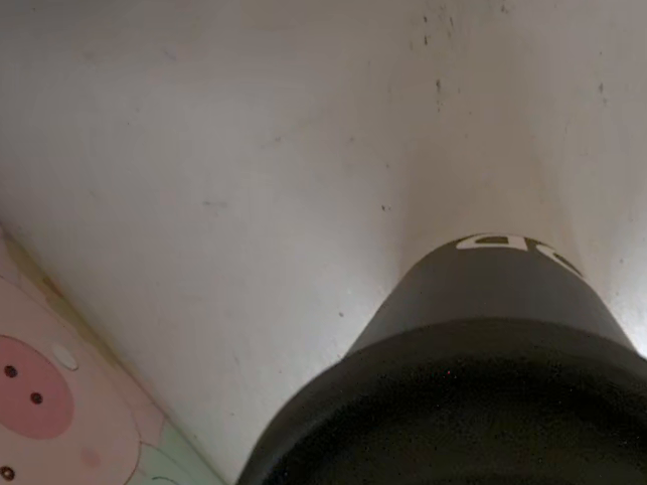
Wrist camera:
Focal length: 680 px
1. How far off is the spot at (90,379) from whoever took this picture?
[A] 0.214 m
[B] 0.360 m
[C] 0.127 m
A
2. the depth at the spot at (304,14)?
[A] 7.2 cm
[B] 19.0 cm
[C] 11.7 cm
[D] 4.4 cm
B
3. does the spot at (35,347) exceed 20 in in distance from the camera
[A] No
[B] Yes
A
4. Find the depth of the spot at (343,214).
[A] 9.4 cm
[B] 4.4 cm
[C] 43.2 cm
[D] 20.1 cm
D
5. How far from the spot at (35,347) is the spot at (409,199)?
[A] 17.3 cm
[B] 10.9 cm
B
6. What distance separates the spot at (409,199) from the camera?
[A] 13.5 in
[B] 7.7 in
B
